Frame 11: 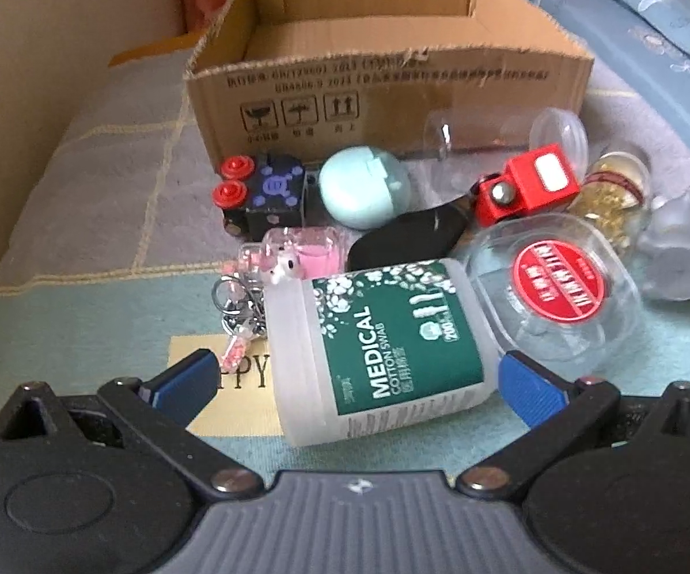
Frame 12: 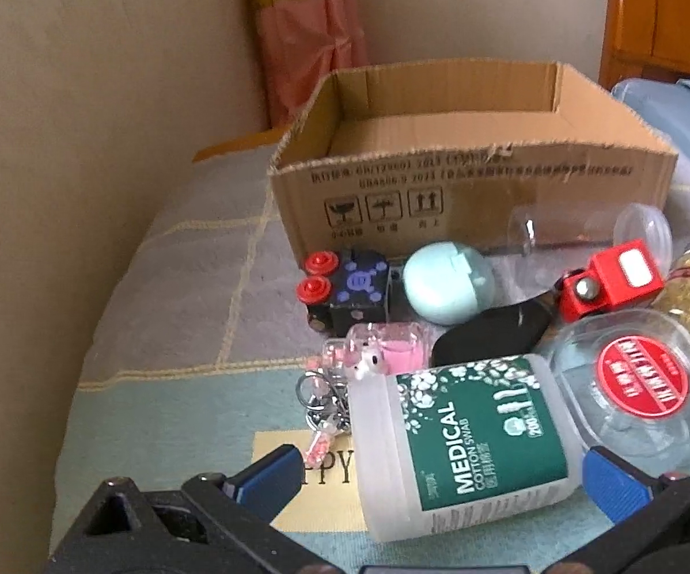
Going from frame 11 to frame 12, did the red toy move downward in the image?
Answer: yes
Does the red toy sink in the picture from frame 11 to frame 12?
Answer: yes
